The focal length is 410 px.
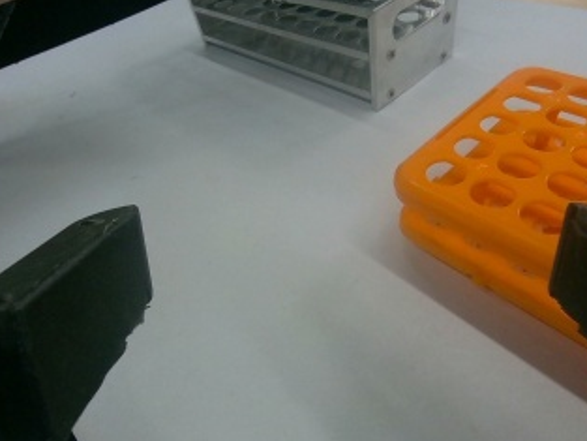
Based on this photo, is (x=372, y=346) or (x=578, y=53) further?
(x=578, y=53)

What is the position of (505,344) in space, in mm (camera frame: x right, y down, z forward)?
(91, 53, 169)

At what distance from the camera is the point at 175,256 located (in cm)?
24.2

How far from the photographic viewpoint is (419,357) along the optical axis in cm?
17.3

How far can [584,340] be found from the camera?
0.497 ft

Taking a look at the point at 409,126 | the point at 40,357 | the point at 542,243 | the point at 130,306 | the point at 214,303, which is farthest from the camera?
the point at 409,126

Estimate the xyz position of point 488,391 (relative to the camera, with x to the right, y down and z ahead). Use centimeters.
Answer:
(7.8, 6.8, 15.8)

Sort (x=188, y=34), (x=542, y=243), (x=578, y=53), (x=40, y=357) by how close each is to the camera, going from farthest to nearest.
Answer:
(x=188, y=34)
(x=578, y=53)
(x=542, y=243)
(x=40, y=357)

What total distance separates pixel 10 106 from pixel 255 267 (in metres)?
0.362

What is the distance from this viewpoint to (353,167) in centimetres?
26.6

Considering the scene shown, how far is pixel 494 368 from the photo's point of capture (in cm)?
16.3

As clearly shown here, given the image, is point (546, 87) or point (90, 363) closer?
point (90, 363)

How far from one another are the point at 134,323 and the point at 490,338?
0.150m

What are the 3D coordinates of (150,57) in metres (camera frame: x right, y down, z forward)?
(-0.154, -0.178, 0.452)

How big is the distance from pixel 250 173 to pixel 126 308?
0.206 metres

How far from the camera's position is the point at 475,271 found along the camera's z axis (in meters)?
0.173

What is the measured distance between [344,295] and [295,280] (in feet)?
0.091

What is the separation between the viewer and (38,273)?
0.065 metres

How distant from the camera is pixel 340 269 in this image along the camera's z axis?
0.698 ft

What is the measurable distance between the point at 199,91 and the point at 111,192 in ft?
0.443

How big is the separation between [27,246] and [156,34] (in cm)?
32.7

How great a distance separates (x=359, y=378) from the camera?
0.172 meters

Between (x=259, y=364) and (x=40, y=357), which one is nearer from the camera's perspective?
(x=40, y=357)
